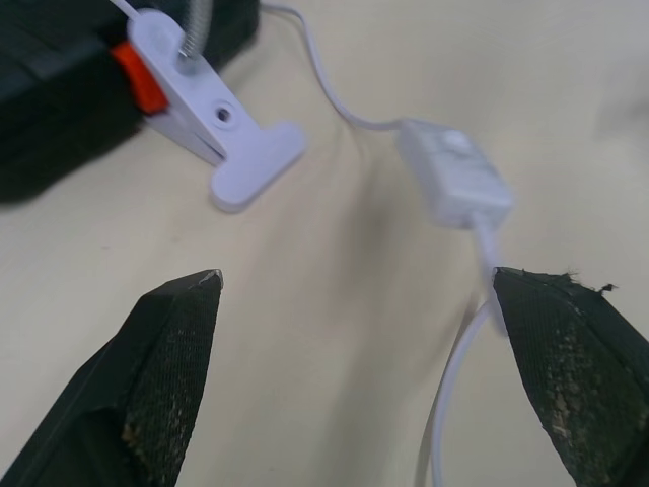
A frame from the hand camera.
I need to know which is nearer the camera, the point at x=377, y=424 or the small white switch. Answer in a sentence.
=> Depth-wise, of the point at x=377, y=424 and the small white switch, the nearer is the small white switch.
